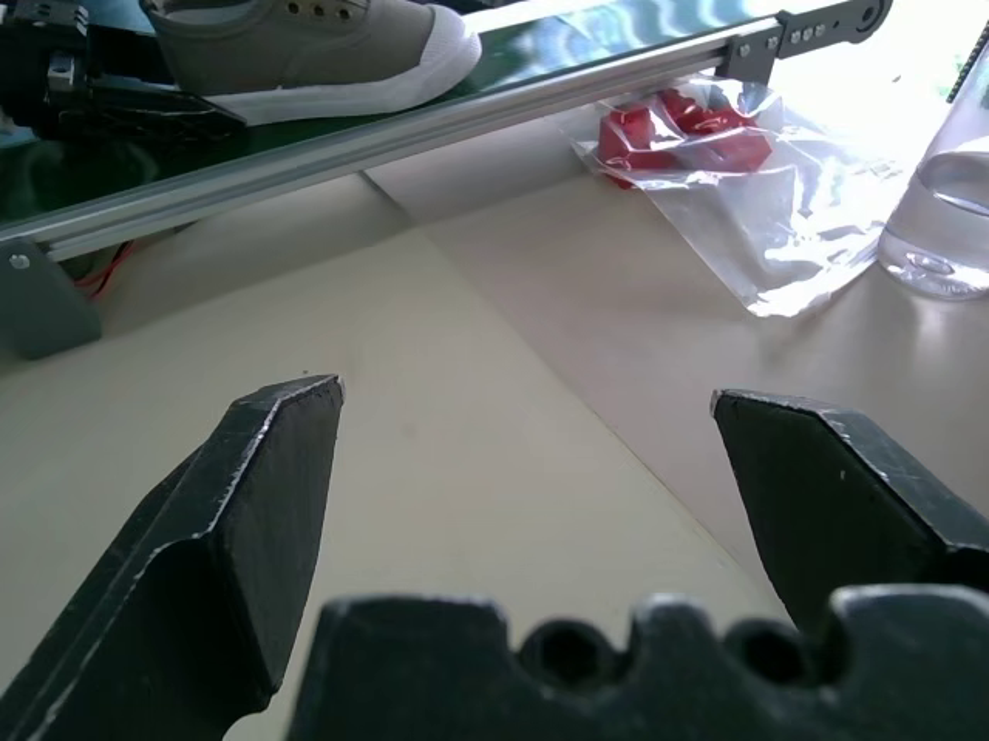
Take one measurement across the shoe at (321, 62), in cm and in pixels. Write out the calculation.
True size ~ 16.1 cm
Edges: (167, 62), (476, 62)
Size in the image = 476 - 167 = 309 px
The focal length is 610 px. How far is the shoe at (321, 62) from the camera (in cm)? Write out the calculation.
Distance from the camera = focal length * true size / size in the image = 610 * 16.1 / 309 = 31.8 cm
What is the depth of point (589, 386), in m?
0.273
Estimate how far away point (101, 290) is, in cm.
33.9
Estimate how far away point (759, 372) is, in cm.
27.8
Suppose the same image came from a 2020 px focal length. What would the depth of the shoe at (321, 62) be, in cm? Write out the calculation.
Distance from the camera = focal length * true size / size in the image = 2020 * 16.1 / 309 = 105.2 cm
